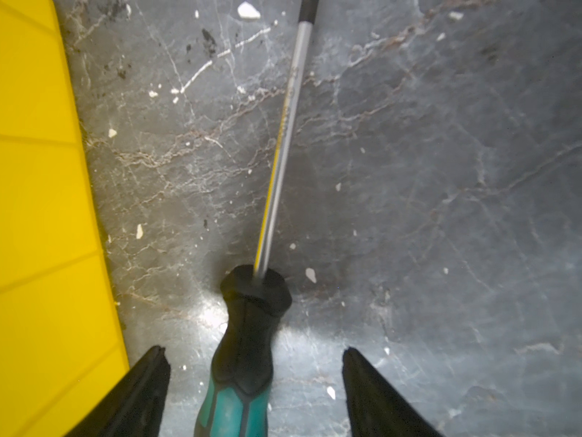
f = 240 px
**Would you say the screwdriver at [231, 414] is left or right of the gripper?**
Left.

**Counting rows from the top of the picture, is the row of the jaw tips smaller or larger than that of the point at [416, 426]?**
Smaller.

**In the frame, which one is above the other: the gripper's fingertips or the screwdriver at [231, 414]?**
The gripper's fingertips.

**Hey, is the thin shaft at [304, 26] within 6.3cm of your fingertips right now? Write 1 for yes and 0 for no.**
0

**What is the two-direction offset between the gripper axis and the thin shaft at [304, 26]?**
1.5cm right, 10.7cm up.

